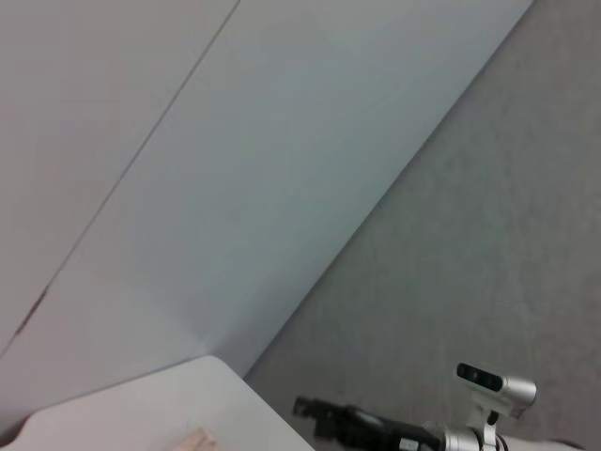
[INFO] the point at (38,395) depth from viewpoint (centimeters): 54
[INFO] more distant: the point at (106,195) or the point at (558,66): point at (558,66)
[INFO] estimated depth of the point at (375,29) (centimeters): 62
[INFO] nearer of the point at (420,91) and the point at (337,242): point at (420,91)
[INFO] the point at (281,282) depth (centimeters): 95
